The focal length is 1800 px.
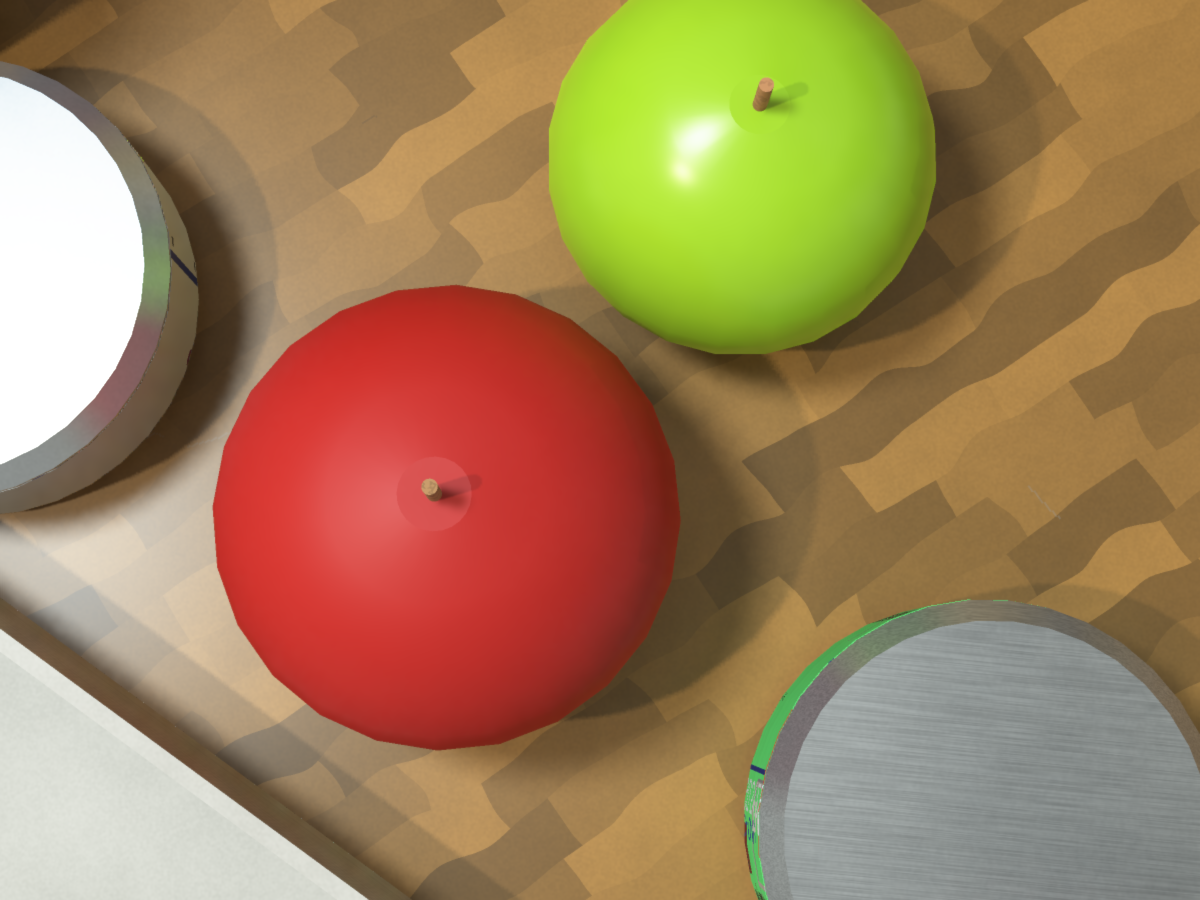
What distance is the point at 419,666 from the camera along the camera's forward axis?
0.953 feet

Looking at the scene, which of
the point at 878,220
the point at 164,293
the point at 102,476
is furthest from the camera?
the point at 102,476

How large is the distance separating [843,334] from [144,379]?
0.139 m

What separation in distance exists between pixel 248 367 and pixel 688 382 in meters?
0.089

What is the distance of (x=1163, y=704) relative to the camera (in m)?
0.326

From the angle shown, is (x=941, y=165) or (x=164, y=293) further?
(x=941, y=165)

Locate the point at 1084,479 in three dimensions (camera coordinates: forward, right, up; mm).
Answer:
(366, 99, -6)

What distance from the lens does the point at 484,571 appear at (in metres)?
0.287

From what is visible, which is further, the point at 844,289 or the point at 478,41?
the point at 478,41

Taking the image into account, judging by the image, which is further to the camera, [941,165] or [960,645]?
[941,165]

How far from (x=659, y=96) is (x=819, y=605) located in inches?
4.38

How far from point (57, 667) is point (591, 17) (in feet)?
0.556

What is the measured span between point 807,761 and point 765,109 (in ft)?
0.378

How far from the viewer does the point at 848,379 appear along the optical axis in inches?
14.49

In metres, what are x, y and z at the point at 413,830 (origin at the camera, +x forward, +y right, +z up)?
(0.354, -0.037, -0.075)

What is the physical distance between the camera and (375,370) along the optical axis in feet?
0.965

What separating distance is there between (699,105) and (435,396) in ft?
0.224

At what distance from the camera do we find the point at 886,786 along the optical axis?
0.323m

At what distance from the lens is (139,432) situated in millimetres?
352

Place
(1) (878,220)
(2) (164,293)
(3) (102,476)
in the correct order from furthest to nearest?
(3) (102,476), (2) (164,293), (1) (878,220)

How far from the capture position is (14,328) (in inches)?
13.00

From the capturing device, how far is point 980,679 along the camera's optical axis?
0.326m

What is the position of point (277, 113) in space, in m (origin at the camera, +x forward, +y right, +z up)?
(0.373, -0.067, 0.070)
